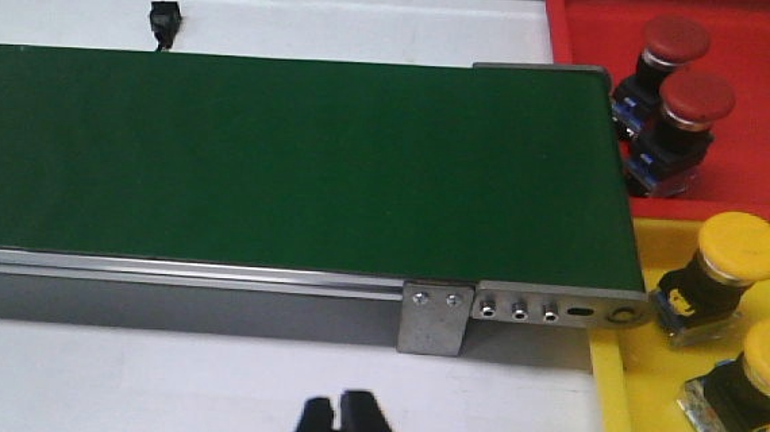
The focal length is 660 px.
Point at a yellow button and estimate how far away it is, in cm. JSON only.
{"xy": [732, 239], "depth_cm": 30.7}
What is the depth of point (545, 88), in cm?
37.7
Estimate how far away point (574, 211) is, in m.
0.327
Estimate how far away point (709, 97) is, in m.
0.356
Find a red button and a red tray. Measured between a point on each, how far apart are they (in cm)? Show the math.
Red button: pixel (676, 38), depth ~ 38.6 cm
Red tray: pixel (600, 0), depth ~ 52.1 cm
Gap in the image plane ~ 7.6 cm
Depth gap = 52.1 - 38.6 = 13.5 cm
Total distance = sqrt(gap in the image plane**2 + depth gap**2) = sqrt(7.6**2 + 13.5**2) = 15.5 cm
